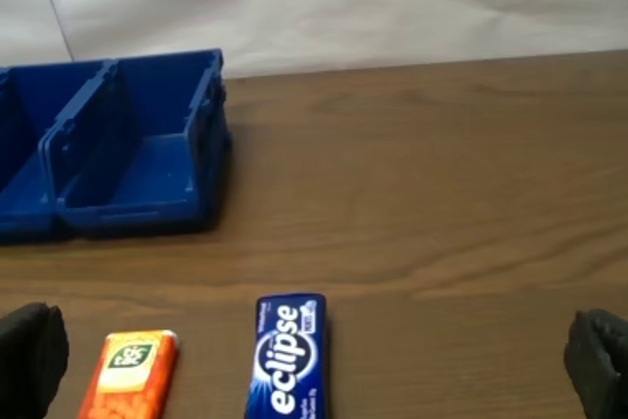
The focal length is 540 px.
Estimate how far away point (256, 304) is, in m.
0.301
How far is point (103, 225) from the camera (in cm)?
36.8
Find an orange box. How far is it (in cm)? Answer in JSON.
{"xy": [127, 378], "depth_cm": 26.7}
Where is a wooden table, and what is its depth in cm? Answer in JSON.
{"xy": [541, 172], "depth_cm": 42.2}
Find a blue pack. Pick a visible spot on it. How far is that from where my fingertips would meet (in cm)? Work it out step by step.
Where the fingertips would meet: pixel (323, 309), depth: about 9.9 cm
Blue pack: pixel (289, 362), depth: about 26.6 cm
Forward = object depth - fingertip depth = 26.6 - 9.9 = 16.7 cm
Right of the fingertips: about -1.6 cm
Down from the fingertips: about 7.7 cm
Total distance = sqrt(forward^2 + right^2 + down^2) = sqrt(16.7^2 + (-1.6)^2 + 7.7^2) = 18.5 cm
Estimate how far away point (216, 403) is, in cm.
27.2
